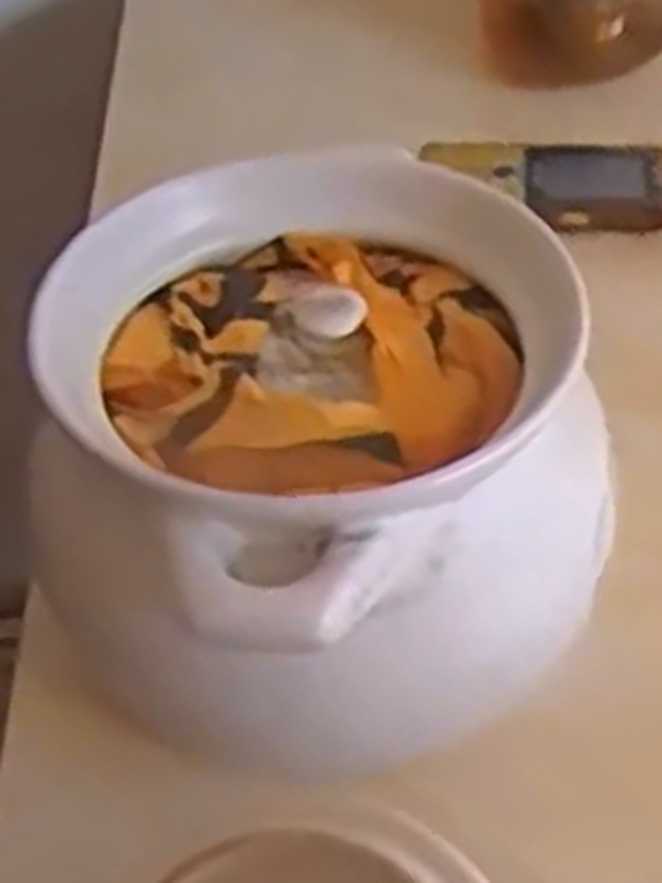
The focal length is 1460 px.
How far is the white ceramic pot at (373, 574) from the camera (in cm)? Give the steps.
Edges: (324, 149), (324, 776)
Actual span ≈ 22.4 cm
Apparent span = 776 − 149 = 627 px
Distance = focal length × actual span / apparent span = 1460 × 22.4 / 627 = 52.2 cm
